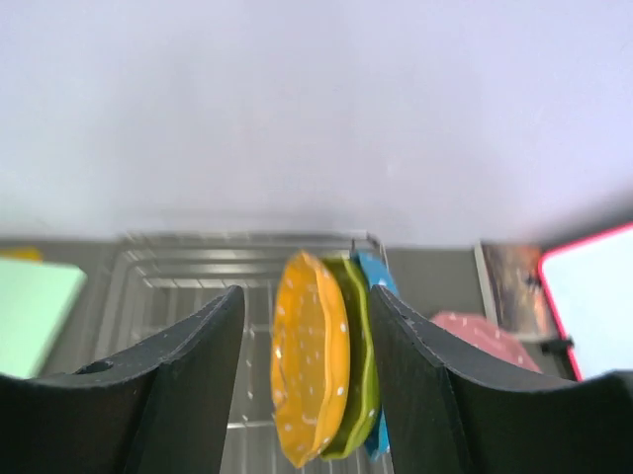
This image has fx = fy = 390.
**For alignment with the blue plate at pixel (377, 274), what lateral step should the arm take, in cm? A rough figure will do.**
6 centimeters right

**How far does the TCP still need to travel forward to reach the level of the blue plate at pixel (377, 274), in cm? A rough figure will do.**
11 centimeters

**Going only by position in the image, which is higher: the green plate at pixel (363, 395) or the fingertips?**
the fingertips

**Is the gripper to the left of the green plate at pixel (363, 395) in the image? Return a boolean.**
true

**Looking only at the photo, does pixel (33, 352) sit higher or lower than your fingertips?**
lower

